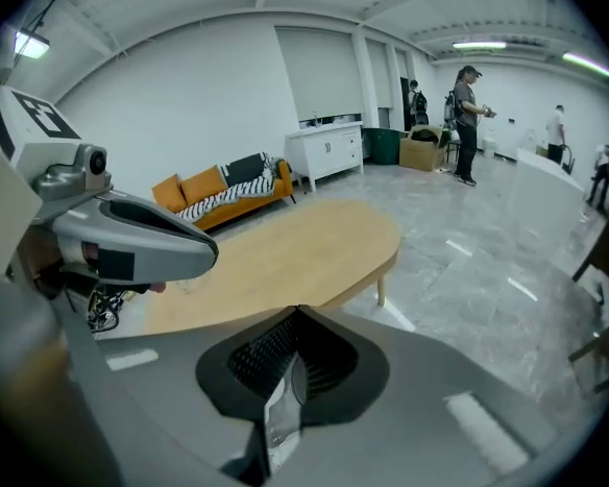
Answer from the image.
farther target (point (371,128), point (398,254)): Point (371,128)
camera depth of point (229,305): 42 cm
measured depth of point (176,179): 155 cm
point (371,128) distance from point (189,175): 276 cm
point (320,172) range from camera: 199 cm
depth at point (289,103): 171 cm
